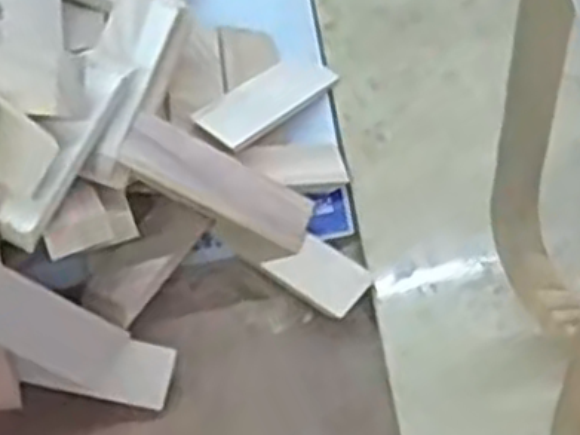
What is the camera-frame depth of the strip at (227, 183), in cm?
47.1
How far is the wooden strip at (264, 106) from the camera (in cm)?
53.0
